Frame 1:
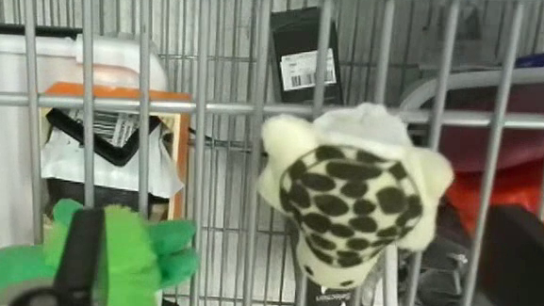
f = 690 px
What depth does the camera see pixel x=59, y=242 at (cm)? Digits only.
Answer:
23.2
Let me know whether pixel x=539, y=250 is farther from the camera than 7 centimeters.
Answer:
Yes.
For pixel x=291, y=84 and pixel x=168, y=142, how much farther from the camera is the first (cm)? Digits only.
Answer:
10.6
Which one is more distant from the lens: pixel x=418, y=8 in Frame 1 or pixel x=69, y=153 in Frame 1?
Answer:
pixel x=418, y=8 in Frame 1
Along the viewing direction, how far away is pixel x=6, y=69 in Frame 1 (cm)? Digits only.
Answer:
67.3
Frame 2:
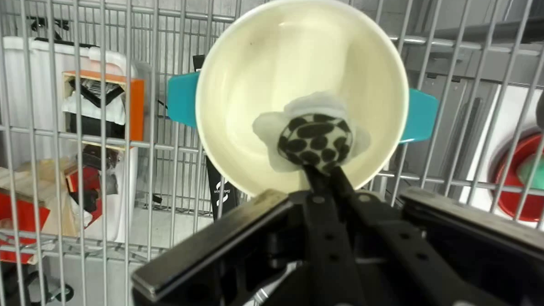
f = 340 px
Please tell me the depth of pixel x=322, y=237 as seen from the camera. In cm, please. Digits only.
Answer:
9.6
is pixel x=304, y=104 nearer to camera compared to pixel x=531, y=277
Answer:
No.
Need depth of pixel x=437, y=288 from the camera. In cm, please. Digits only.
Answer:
7.7
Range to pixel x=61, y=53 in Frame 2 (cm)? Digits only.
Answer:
68.4
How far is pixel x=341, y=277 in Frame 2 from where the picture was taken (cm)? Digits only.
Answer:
7.8
